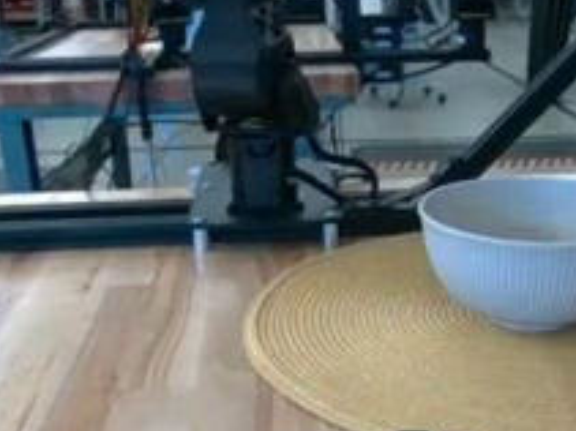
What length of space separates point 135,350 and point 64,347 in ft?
0.15

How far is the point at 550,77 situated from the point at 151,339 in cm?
40.2

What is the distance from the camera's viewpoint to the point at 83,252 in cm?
76.7

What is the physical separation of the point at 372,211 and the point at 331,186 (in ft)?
0.14

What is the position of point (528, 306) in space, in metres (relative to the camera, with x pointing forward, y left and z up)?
(0.529, -0.148, -0.056)

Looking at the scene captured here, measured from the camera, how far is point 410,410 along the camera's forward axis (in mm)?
474

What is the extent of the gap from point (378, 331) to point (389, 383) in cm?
7.6

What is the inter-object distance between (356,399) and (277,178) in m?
0.30

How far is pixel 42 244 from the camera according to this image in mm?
771

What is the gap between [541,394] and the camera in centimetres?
48.3

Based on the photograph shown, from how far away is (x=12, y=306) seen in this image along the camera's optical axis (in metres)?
0.65

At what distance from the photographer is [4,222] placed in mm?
796

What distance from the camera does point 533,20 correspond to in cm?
352.2

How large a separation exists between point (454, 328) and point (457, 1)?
4.399 feet

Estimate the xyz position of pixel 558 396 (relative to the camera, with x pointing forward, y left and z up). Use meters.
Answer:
(0.478, -0.152, -0.102)

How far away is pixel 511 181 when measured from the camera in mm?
636

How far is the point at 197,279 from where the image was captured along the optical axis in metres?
0.69

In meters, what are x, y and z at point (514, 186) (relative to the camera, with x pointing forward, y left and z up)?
(0.635, -0.164, 0.020)
